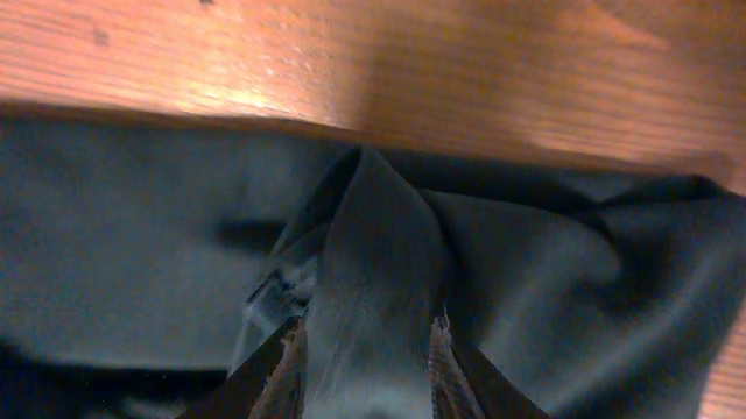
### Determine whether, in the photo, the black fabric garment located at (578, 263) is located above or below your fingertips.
The black fabric garment located at (578, 263) appears above the fingertips in the photo.

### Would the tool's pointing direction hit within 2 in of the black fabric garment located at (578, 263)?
no

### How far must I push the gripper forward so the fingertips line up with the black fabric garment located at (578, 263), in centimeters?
The black fabric garment located at (578, 263): 4.9 cm.

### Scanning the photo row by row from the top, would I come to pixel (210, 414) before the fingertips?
No.

